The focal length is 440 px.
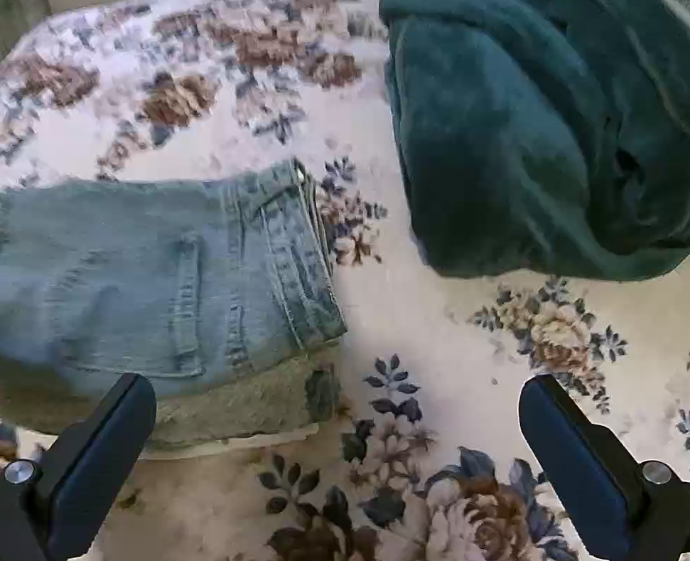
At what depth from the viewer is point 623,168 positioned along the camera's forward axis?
482mm

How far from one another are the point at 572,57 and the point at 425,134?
0.277m

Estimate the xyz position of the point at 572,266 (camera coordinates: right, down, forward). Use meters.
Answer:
(0.301, -0.015, 0.525)

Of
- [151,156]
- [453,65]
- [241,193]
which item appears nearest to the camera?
[241,193]

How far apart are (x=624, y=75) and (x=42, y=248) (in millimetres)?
724

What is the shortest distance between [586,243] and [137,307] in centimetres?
51.5

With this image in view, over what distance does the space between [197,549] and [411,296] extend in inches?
14.96

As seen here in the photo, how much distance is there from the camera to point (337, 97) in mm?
732

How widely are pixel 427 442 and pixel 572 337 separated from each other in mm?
242

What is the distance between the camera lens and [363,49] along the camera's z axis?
825mm

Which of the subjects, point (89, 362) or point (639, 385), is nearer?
point (89, 362)

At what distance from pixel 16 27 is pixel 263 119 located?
4.176ft

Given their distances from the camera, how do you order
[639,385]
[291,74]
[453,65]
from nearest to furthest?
[639,385] < [453,65] < [291,74]

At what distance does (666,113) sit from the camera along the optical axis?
434 mm

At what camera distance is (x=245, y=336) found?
0.257 meters

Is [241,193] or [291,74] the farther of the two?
[291,74]

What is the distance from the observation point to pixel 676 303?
0.552m

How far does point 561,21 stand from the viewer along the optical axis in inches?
23.13

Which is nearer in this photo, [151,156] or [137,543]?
[137,543]

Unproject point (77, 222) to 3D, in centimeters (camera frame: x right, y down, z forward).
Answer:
(-22.0, -4.5, 30.9)

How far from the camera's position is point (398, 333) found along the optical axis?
1.673 feet

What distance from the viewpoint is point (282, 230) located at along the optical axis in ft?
0.933

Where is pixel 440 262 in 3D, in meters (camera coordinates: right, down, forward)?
(0.121, -0.022, 0.543)
